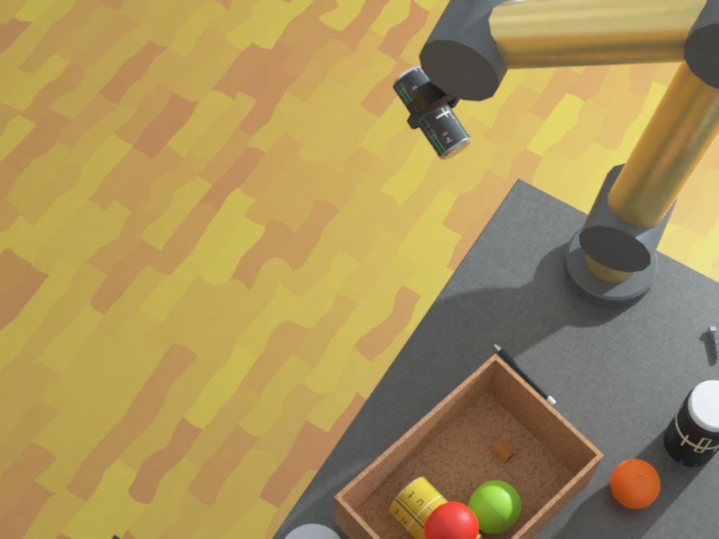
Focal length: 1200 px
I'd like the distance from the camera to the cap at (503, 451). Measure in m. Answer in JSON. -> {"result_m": 1.69}
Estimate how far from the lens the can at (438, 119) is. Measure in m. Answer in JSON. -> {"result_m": 1.70}
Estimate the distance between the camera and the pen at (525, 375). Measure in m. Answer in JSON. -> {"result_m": 1.76}
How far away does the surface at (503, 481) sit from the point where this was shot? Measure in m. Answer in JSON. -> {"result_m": 1.69}
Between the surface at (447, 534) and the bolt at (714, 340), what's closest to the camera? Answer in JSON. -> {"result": "surface at (447, 534)"}
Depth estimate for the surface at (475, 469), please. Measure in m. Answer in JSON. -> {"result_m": 1.70}
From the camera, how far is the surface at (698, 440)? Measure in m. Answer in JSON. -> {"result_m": 1.61}
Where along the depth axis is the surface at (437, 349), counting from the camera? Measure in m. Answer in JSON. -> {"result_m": 1.79}
